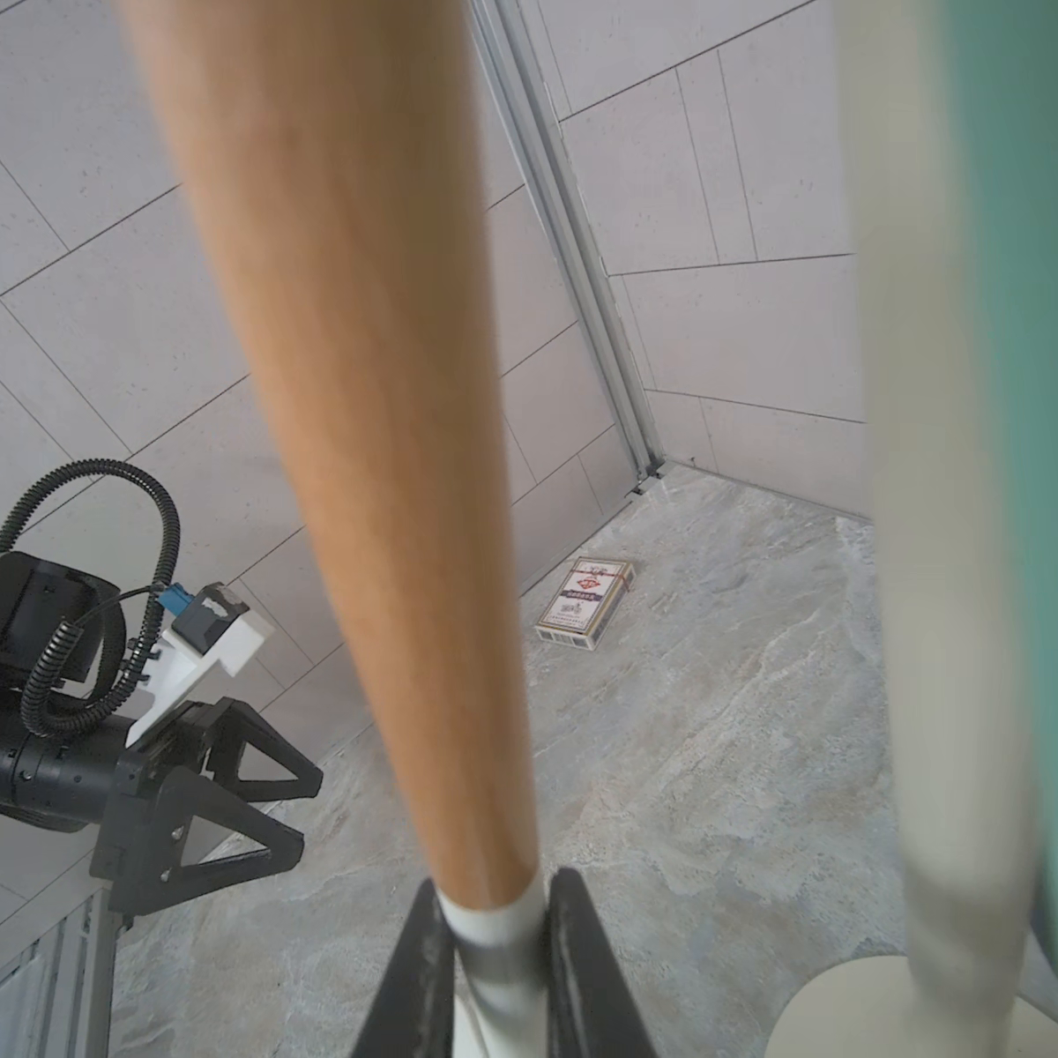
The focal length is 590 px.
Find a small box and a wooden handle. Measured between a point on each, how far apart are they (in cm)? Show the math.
Small box: at (571, 622), depth ≈ 56.3 cm
Wooden handle: at (313, 97), depth ≈ 3.5 cm
Offset across the image ≈ 11.6 cm
Depth offset = 56.3 - 3.5 = 52.8 cm
Total distance = sqrt(offset across the image^2 + depth offset^2) = sqrt(11.6^2 + 52.8^2) = 54.1 cm
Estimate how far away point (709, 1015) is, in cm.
30.6
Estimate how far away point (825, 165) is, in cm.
36.0
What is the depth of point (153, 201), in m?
0.466
